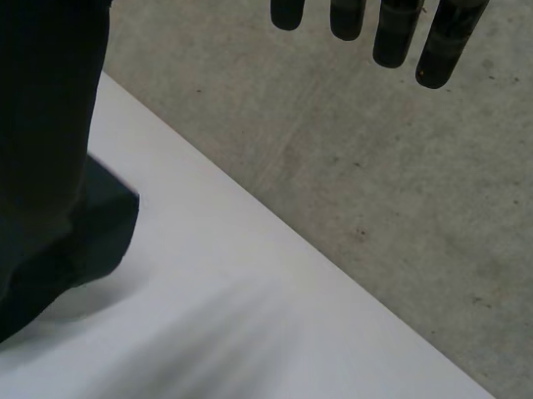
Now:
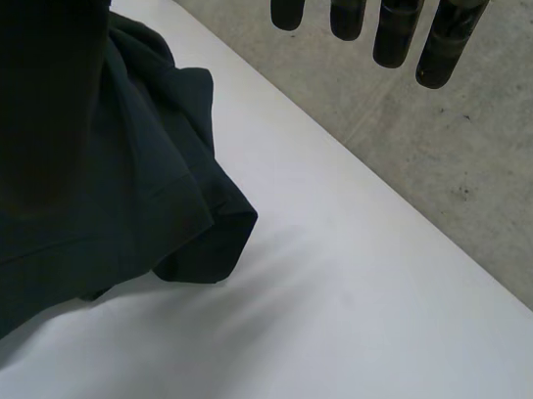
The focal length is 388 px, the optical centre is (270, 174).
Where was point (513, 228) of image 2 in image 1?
[405, 265]
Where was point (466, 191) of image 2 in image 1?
[363, 232]
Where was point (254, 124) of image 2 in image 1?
[155, 180]
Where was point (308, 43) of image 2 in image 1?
[213, 98]
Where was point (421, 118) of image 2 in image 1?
[319, 167]
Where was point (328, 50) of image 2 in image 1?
[232, 104]
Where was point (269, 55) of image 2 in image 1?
[178, 108]
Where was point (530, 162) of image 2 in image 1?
[412, 204]
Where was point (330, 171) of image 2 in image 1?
[233, 222]
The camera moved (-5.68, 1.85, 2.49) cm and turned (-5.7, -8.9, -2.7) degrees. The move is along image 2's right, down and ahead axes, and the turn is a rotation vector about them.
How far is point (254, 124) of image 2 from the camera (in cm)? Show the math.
Same point in image 1: (155, 180)
Lens distortion: small
With the camera's turn undone = (155, 180) rotated by (5.7, 8.9, 2.7) degrees = (219, 138)
Shift in x = 219 - 254 = -35 px
Pixels from centre = 219 - 270 = -51 px
Depth = (focal length * move right - pixels from centre * move ahead) / shift = (388 * (-5.68) - (-51) * 2.49) / (-35) = (-2203.84 - (-126.99)) / (-35) = -2076.85 / (-35) = 59.3 cm
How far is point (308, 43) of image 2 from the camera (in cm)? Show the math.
Same point in image 1: (213, 98)
Lens distortion: small
With the camera's turn undone = (213, 98) rotated by (5.7, 8.9, 2.7) degrees = (278, 57)
Shift in x = 278 - 308 = -30 px
Pixels from centre = 278 - 270 = 8 px
Depth = (focal length * move right - pixels from centre * move ahead) / shift = (388 * (-5.68) - 8 * 2.49) / (-30) = (-2203.84 - 19.92) / (-30) = -2223.76 / (-30) = 74.1 cm
